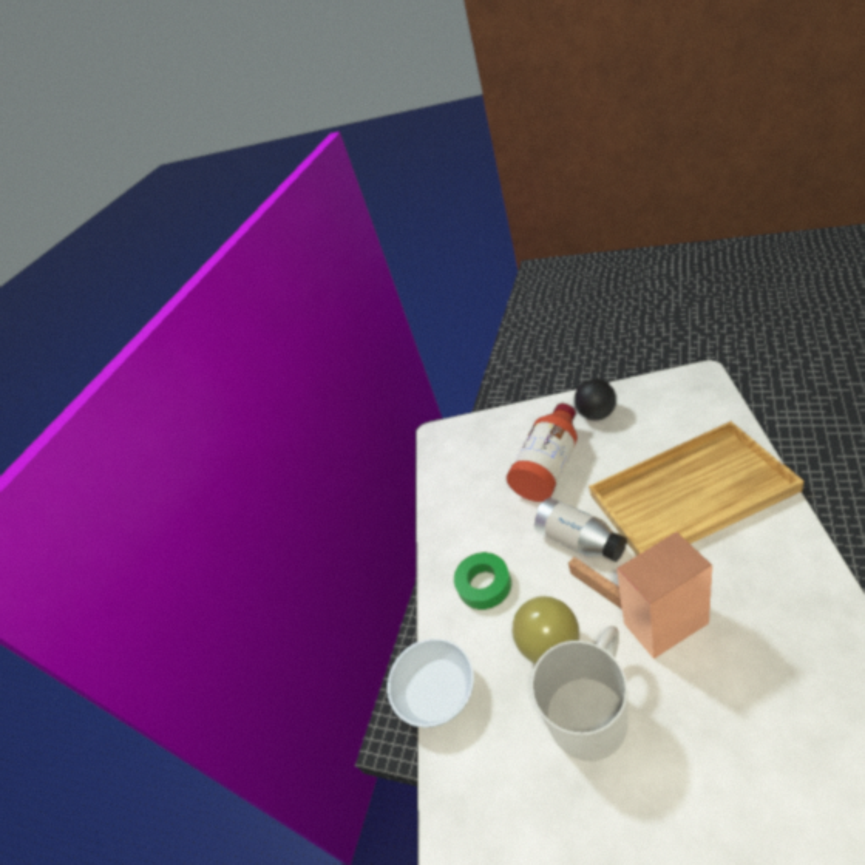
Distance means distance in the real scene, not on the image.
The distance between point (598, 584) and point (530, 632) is 10 centimetres.
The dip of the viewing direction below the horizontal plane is 41°.
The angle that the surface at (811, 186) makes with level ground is 90°.
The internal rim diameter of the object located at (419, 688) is 8 centimetres.
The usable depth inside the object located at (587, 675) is 7 centimetres.
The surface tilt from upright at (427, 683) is 90°.
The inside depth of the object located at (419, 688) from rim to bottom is 2 centimetres.
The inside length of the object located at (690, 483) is 19 centimetres.
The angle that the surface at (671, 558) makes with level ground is 0°.
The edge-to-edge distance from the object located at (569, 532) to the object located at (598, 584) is 1 centimetre.
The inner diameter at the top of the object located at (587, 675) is 8 centimetres.
